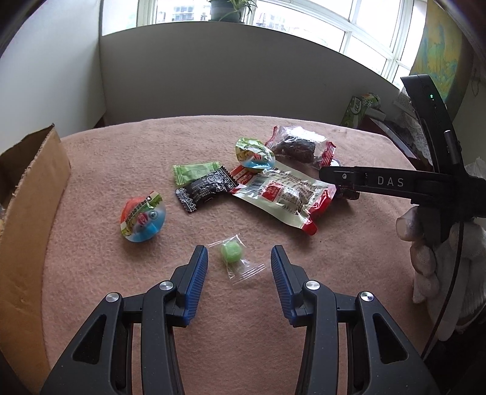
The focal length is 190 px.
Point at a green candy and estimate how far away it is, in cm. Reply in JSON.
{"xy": [231, 251], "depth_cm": 12.3}
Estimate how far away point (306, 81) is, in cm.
63.9
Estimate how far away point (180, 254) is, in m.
0.13
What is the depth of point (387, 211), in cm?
19.2
